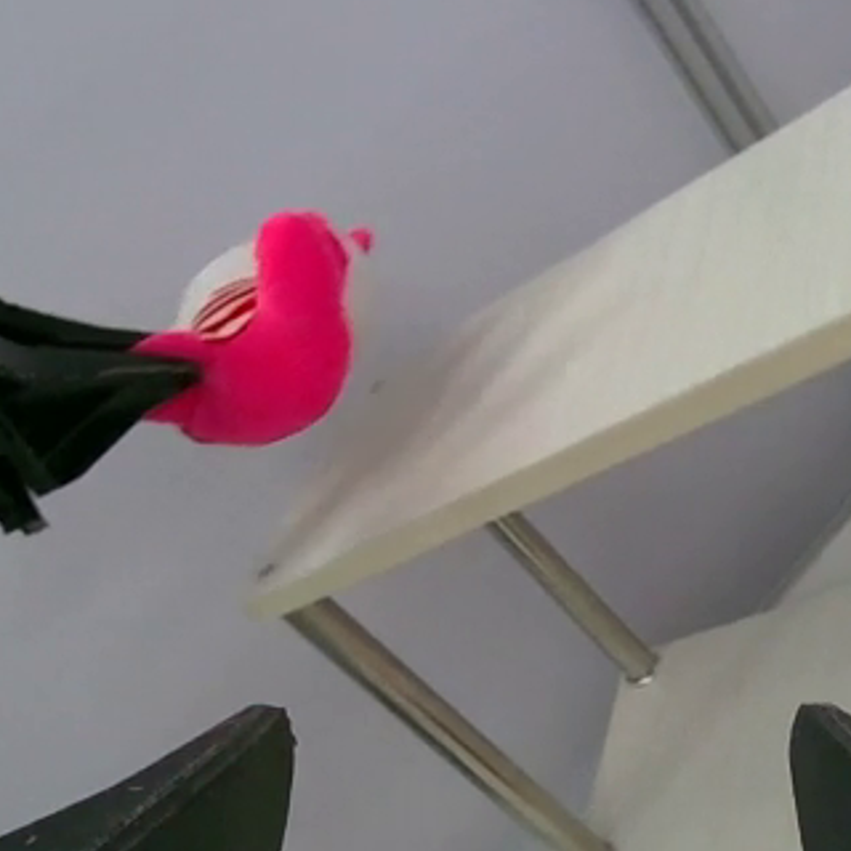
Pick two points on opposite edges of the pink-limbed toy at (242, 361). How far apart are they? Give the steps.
Actual size ≈ 9.7 cm
Edges: (229, 443), (264, 225)
Size in pixels = √((264 - 229)² + (443 - 225)²) = 221 px
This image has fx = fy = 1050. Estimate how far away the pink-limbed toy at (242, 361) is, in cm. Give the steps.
Distance from the camera = focal length × actual size / size in pixels = 1050 × 9.7 / 221 = 46.1 cm
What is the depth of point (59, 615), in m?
0.659
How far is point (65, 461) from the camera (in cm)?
43.2
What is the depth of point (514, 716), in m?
0.823
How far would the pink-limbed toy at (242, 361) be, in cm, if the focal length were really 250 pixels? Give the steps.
Distance from the camera = focal length × actual size / size in pixels = 250 × 9.7 / 221 = 11.0 cm
